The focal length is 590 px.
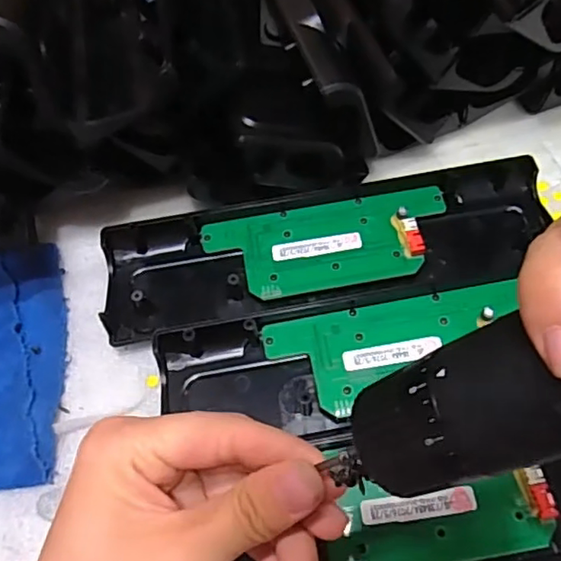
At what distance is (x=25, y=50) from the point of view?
274 mm

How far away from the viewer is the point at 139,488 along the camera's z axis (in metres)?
0.195

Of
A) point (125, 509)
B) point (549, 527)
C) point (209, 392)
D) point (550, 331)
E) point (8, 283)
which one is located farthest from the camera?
point (8, 283)

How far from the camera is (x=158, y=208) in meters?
0.367

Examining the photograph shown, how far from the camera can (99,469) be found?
19.4 cm

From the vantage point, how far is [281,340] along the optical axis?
300 mm

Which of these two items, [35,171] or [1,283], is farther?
[1,283]

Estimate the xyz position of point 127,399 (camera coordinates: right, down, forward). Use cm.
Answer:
(-7.8, 6.0, 30.2)

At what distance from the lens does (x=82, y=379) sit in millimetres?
307

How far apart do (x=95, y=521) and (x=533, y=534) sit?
17.6 cm

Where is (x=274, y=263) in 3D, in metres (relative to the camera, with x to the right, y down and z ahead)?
(-0.003, -0.009, 0.322)

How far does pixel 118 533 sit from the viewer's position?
0.613ft

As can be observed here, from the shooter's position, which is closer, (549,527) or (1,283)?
(549,527)

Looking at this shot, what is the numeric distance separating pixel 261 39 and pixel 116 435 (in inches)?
9.73

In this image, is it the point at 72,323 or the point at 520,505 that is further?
the point at 72,323

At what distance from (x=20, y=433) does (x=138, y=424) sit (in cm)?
12.1

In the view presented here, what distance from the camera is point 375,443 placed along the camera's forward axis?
157mm

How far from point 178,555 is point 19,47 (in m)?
0.230

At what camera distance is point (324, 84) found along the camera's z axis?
28.7 centimetres

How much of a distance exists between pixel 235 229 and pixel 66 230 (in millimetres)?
107

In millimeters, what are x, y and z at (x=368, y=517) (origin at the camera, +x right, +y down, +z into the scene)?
(38, 102, 254)

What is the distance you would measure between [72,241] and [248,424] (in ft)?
0.663

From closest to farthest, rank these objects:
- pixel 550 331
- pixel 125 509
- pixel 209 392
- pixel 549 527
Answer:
pixel 550 331 → pixel 125 509 → pixel 549 527 → pixel 209 392
